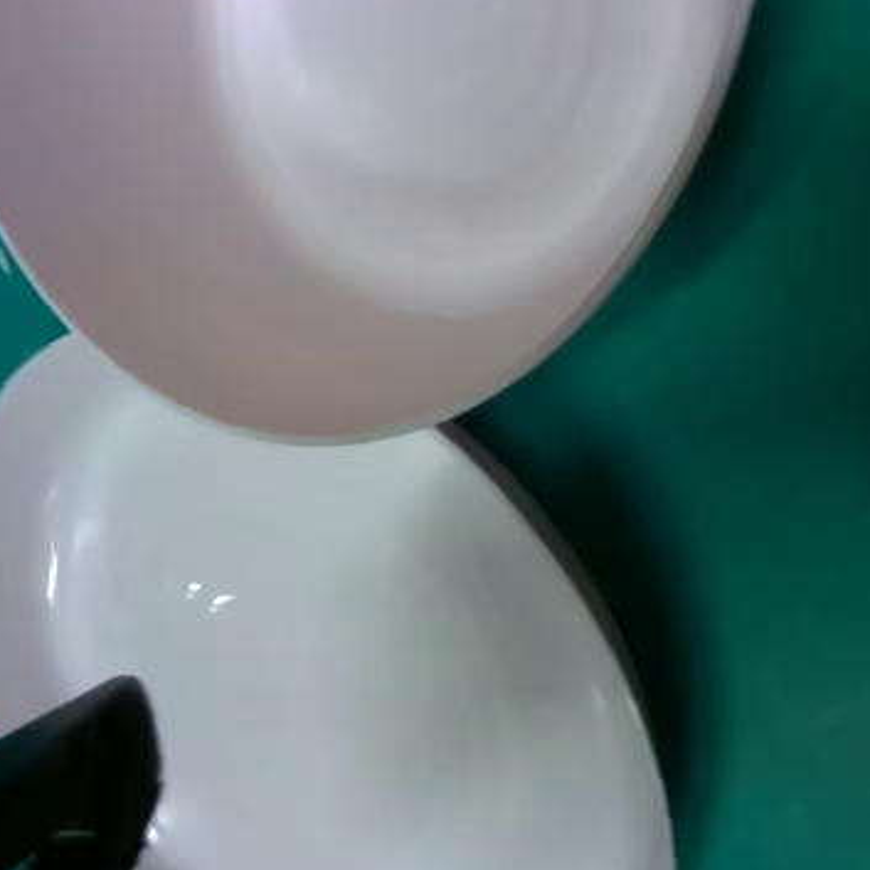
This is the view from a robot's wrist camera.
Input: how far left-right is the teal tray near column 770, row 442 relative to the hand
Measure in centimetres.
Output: Right 4.0 centimetres
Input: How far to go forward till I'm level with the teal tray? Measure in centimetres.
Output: 4.6 centimetres
